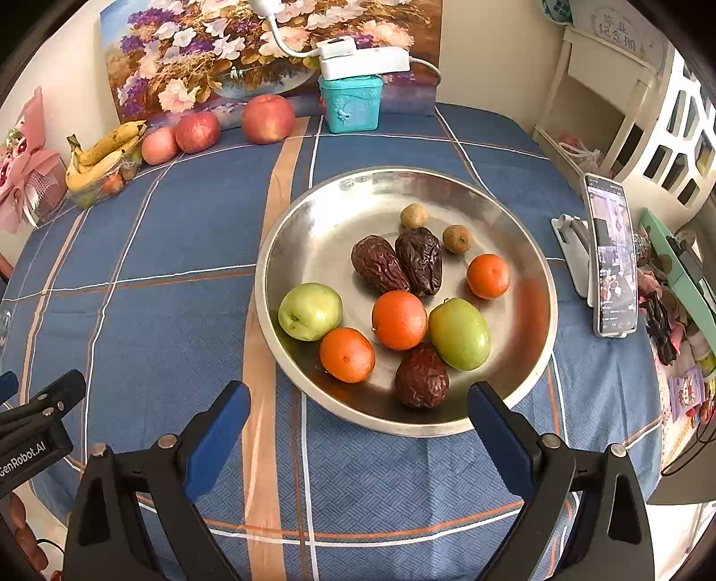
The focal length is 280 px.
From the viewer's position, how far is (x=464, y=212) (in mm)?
236

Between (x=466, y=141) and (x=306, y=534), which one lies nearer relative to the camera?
(x=306, y=534)

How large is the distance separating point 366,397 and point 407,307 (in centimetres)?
6.2

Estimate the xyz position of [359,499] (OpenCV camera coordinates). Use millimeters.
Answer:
(2, 121, 141)

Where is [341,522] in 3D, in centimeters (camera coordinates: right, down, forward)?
(-1.0, 13.6, 13.3)

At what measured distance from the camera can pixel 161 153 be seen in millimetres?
305

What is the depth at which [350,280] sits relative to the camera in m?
0.217

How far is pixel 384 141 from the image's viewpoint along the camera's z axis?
1.020 feet

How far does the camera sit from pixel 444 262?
0.224 metres

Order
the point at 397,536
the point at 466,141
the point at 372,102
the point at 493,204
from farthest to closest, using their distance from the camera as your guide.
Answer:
1. the point at 466,141
2. the point at 372,102
3. the point at 493,204
4. the point at 397,536

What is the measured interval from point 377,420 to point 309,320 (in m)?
0.069

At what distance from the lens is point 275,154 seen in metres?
0.295

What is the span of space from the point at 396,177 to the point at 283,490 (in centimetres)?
27.2

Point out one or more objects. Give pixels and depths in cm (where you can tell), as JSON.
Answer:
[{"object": "metal plate", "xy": [313, 219], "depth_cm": 22.5}, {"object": "flower painting", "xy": [251, 49]}, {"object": "stand", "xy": [578, 262], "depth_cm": 22.2}, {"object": "teal box", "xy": [351, 107], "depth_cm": 29.3}]

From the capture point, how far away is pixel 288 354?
0.157 meters

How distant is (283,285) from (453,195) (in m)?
0.177

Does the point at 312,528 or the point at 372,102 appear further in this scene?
the point at 372,102

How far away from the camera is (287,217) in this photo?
207 mm
